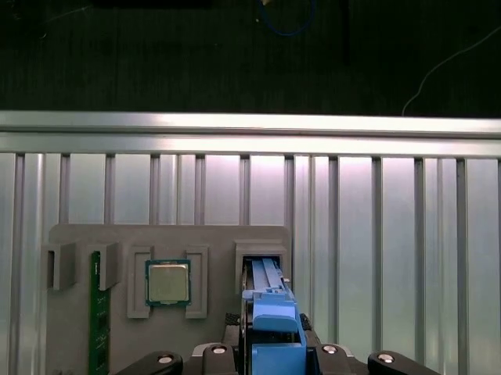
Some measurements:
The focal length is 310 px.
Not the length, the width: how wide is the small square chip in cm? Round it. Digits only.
4
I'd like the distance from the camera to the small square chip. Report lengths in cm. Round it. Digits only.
25
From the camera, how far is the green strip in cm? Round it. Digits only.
24
